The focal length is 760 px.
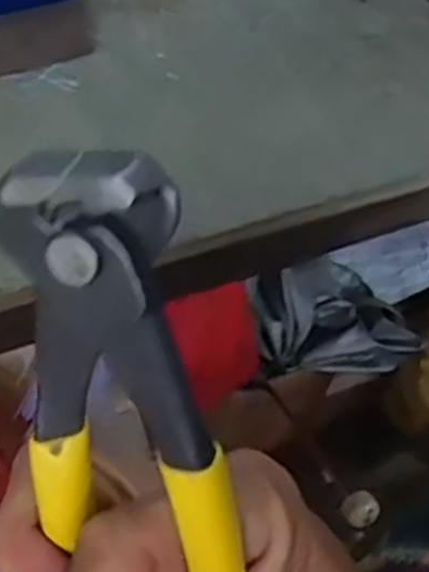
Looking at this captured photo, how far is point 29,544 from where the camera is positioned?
165 mm

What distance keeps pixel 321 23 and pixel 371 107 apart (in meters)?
0.12

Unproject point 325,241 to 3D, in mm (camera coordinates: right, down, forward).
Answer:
(66, -27, 475)

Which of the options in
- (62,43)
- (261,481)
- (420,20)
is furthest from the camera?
(420,20)

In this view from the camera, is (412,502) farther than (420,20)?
Yes

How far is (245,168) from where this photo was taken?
1.526 ft

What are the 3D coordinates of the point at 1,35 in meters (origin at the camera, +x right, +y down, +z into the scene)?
(-0.139, -0.163, 0.482)

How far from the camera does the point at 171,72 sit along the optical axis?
1.682 feet

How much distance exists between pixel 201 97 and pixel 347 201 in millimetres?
123

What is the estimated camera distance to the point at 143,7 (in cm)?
57.5

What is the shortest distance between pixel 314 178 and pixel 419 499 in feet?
2.39

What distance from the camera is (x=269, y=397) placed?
3.438 feet

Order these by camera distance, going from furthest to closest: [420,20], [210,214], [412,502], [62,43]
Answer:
[412,502]
[420,20]
[62,43]
[210,214]

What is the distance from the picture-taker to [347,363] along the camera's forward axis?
1094 mm

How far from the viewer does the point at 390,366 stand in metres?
1.10

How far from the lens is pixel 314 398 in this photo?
3.978 ft

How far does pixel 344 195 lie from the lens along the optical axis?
1.491ft

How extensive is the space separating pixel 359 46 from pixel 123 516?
0.49 meters

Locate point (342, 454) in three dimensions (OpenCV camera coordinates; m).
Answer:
(0.200, 0.269, 1.235)

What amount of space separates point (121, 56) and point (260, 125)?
0.364 ft

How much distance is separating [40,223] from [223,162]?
13.85 inches

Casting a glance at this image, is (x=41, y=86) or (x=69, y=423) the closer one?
(x=69, y=423)
